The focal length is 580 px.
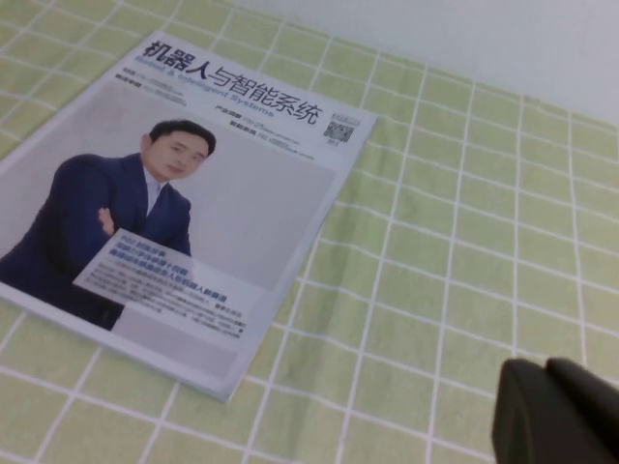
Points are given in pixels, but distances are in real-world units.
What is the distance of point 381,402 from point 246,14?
0.411m

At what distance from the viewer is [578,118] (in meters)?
0.579

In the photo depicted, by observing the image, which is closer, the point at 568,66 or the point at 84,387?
the point at 84,387

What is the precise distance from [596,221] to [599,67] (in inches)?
6.35

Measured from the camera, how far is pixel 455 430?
1.130 feet

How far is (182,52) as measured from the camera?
0.523 meters

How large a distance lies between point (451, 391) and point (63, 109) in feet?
1.143

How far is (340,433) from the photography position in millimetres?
330

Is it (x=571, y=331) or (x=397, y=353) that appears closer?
(x=397, y=353)

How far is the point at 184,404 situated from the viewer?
0.323 metres

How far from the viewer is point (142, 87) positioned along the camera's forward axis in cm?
48.2

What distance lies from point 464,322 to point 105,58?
364 mm

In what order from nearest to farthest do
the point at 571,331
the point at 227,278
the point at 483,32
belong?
1. the point at 227,278
2. the point at 571,331
3. the point at 483,32

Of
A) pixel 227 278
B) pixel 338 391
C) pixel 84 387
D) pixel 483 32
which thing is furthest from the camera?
pixel 483 32

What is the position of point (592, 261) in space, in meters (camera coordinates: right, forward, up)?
(0.224, 0.457, -0.011)

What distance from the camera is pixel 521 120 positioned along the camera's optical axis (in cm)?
55.9

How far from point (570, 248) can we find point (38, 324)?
385 millimetres

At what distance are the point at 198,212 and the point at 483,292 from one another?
21.0 cm

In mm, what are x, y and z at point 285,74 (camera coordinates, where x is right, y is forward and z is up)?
(-17, 534, 158)

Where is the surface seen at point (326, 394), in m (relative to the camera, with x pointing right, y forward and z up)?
(0.013, 0.343, -0.087)

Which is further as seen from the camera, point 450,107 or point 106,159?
point 450,107

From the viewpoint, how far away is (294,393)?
0.339 metres

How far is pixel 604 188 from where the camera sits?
518 millimetres
